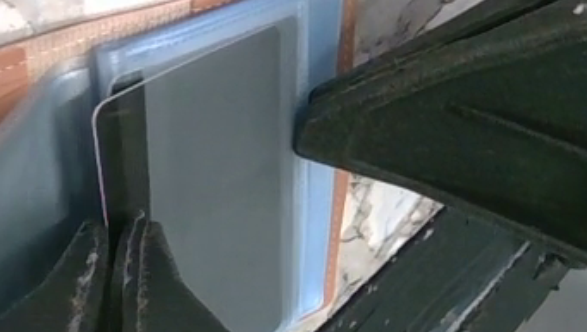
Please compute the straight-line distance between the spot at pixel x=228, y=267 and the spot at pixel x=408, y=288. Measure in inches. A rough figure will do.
5 inches
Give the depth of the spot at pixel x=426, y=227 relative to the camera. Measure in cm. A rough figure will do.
29 centimeters
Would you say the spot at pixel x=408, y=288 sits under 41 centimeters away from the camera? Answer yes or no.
Yes
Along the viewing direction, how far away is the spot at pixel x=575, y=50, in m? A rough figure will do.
0.16 meters
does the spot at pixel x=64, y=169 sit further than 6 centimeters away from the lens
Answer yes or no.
Yes
